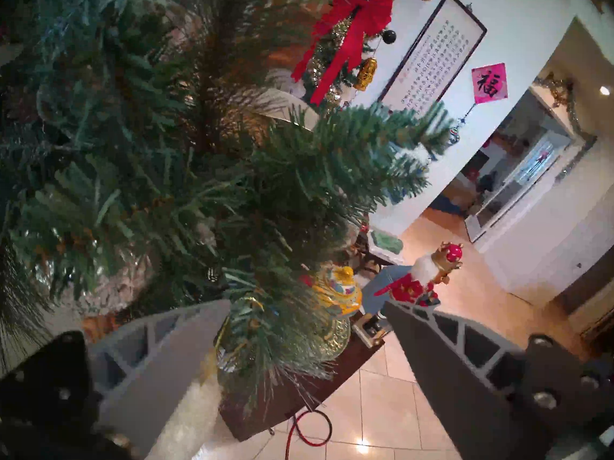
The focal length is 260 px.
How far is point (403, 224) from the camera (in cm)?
203.7
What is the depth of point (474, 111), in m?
1.47
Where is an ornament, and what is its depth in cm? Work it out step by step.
Location: (366, 73)
Opposite edges: (359, 90), (373, 57)
Span in pixels = sqrt((373 - 359)**2 + (90 - 57)**2) = 36 px
Physical span ~ 12.3 cm
Depth = focal length * physical span / span in pixels = 260 * 12.3 / 36 = 88.8 cm
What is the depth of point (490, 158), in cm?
355.7
